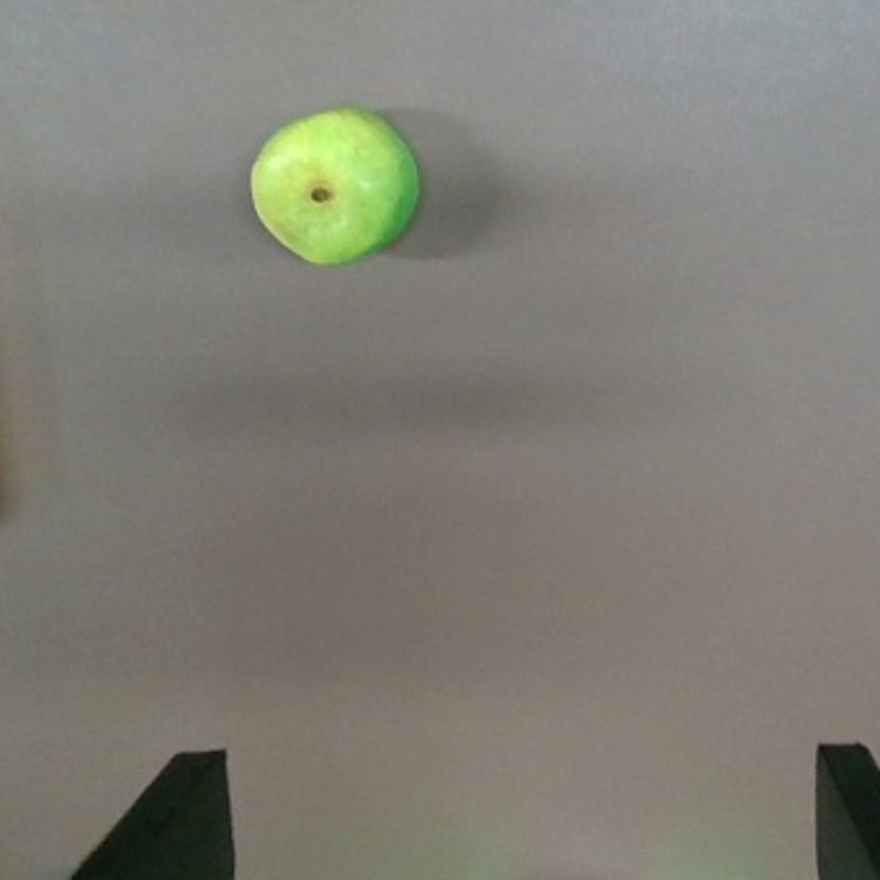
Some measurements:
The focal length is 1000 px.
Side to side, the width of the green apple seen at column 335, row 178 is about 8.1 cm.
